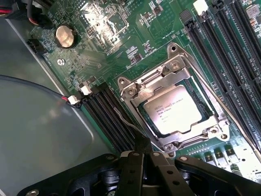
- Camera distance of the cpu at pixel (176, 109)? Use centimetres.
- 14.7 centimetres
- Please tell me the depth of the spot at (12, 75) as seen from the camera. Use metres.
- 0.140 metres
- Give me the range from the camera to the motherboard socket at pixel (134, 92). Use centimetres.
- 15.2 centimetres
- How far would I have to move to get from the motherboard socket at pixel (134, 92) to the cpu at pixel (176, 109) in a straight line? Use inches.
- 1.6 inches
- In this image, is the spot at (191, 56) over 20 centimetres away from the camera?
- No
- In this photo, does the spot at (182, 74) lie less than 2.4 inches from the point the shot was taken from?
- No
